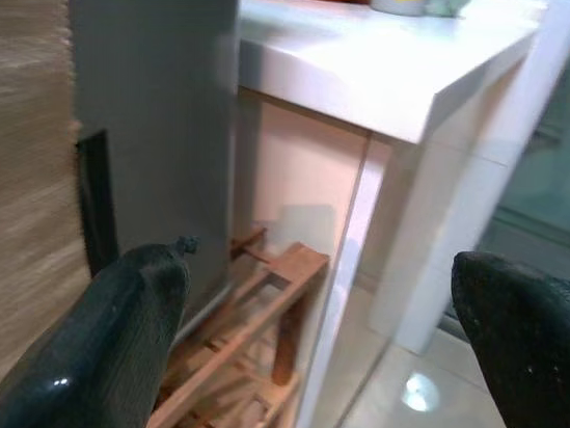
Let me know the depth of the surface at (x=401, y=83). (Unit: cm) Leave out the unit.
27.7
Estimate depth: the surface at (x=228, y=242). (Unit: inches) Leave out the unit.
12.3
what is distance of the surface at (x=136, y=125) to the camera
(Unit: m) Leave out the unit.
0.181
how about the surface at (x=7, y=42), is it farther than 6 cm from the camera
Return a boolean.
true
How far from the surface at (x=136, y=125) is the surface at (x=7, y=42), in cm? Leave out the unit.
6.2
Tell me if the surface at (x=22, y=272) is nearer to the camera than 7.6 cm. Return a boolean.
false
